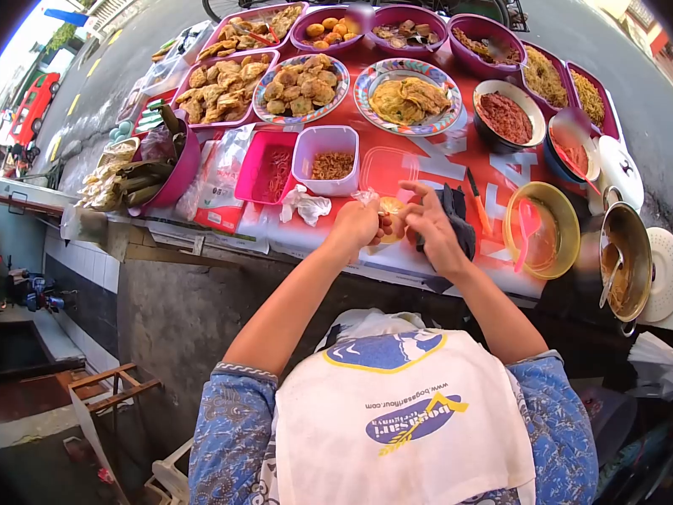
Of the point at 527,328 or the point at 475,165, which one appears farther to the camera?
the point at 475,165

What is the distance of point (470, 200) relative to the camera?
0.484 metres

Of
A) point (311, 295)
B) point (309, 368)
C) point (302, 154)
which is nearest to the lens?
point (309, 368)

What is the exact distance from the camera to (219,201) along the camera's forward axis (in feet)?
1.840

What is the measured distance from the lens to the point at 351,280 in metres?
1.207

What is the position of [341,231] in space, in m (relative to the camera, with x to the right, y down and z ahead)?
(0.006, -0.025, 0.307)

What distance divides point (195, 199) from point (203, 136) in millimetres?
202

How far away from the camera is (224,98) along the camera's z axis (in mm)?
538

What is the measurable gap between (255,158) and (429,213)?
1.398 feet

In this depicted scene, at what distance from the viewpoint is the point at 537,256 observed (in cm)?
44.7

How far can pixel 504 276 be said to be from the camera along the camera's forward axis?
0.454m

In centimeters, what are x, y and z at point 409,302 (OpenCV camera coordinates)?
(33.4, 23.0, 114.3)

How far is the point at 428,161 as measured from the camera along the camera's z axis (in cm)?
50.2

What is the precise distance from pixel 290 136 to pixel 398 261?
37.4cm

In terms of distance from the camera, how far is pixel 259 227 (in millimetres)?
559

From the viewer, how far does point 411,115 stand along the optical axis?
17.40 inches

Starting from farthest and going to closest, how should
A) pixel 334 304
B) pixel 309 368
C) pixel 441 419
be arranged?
pixel 334 304
pixel 309 368
pixel 441 419

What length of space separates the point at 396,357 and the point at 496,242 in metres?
0.382

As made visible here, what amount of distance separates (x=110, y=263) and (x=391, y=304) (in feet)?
7.349

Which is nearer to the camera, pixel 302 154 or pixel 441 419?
pixel 441 419

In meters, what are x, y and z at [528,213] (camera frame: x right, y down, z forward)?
(0.397, -0.086, 0.424)

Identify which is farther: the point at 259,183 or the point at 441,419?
the point at 259,183

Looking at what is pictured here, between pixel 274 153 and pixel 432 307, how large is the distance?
0.946 m
